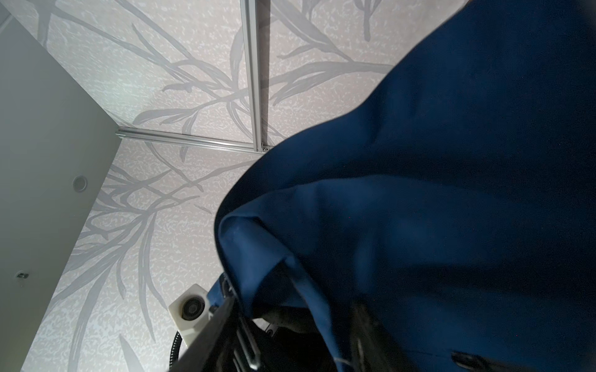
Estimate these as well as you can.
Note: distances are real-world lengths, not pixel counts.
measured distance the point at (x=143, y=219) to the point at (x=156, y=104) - 37.4 cm
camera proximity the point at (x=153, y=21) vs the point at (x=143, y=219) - the point at (x=153, y=21)
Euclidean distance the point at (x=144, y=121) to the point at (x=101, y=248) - 43.8 cm
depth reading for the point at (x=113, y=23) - 48.4 cm
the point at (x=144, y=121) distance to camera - 78.6 cm
